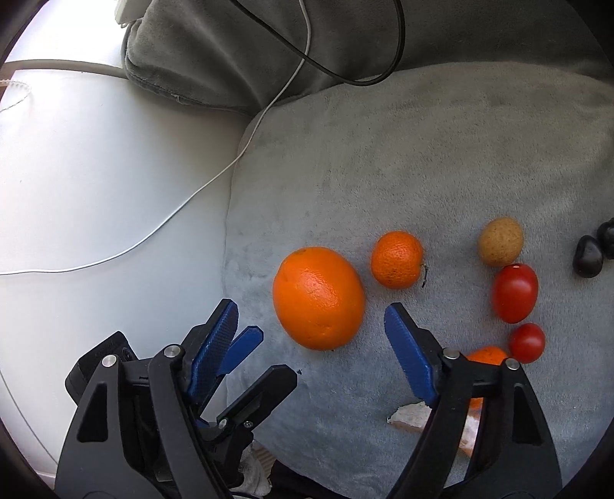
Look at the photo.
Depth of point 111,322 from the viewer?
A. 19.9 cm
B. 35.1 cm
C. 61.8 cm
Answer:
A
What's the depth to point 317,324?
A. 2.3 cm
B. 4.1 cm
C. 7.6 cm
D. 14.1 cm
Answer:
D
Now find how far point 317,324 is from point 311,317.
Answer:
0.6 cm
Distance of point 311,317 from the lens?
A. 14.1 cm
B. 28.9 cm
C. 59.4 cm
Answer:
A
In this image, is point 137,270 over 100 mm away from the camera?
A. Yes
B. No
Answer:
A
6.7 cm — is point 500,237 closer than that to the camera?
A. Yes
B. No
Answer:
B
